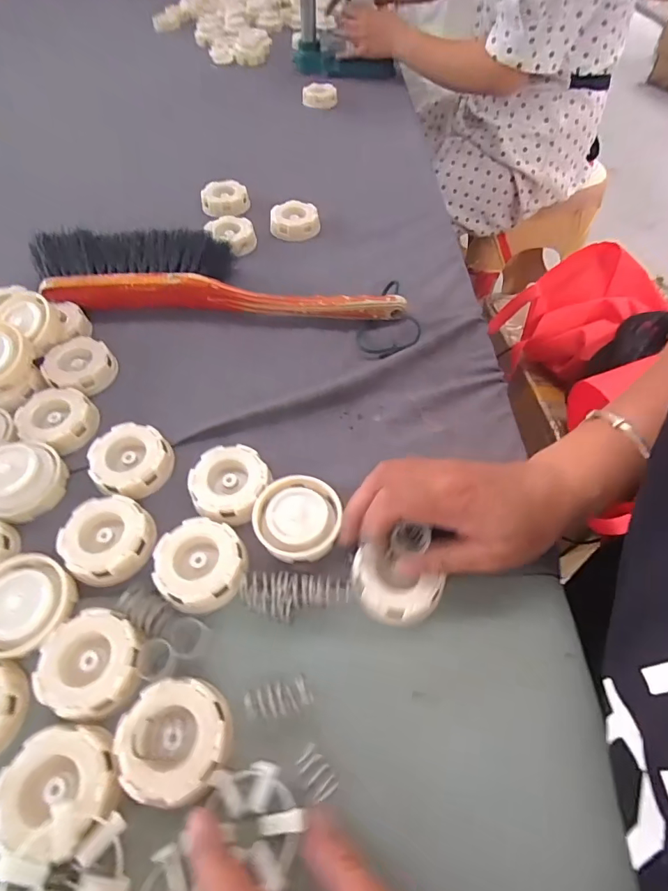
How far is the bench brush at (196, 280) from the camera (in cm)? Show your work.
Edge pixels: (39, 282), (401, 297)
Real size parallel to the image plane ≈ 38.8 cm
Apparent size = √((401 - 39)² + (297 - 282)²) = 362 px
Focal length ≈ 450 px
Distance = focal length × real size / apparent size = 450 × 38.8 / 362 = 48.2 cm
